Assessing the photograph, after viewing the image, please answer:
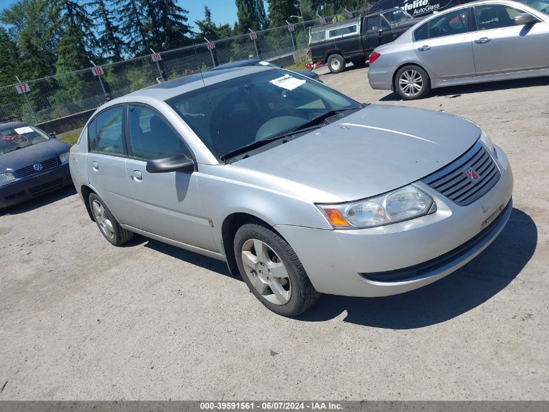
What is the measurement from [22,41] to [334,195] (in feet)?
192

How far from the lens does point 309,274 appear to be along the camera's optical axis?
3.08m

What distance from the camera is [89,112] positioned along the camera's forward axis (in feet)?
63.6

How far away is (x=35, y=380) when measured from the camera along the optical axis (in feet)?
11.6

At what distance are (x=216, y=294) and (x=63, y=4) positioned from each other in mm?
48519

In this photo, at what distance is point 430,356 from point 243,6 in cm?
7875

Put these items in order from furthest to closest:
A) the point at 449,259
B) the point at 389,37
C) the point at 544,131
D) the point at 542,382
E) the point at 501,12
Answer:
the point at 389,37 → the point at 501,12 → the point at 544,131 → the point at 449,259 → the point at 542,382

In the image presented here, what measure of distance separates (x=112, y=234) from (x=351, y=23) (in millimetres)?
14287

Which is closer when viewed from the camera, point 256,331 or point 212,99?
point 256,331

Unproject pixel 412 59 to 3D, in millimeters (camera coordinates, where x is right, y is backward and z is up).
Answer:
(2537, -9008, 2692)

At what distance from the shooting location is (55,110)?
1872 cm

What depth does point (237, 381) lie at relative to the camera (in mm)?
3010

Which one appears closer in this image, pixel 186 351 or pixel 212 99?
pixel 186 351

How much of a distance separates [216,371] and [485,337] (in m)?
1.66

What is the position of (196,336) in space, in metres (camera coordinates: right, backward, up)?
(-0.57, -3.57, -0.95)

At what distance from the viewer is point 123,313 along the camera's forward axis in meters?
4.18

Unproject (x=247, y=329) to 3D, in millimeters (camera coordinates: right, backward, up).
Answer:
(-190, -3496, -882)

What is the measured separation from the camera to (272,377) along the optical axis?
9.71ft

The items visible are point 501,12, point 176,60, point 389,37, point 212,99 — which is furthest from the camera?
point 176,60

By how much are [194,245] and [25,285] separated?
96.3 inches

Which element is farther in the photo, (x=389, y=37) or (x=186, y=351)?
(x=389, y=37)

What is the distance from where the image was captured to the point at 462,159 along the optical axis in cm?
314

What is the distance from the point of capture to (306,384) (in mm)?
2832
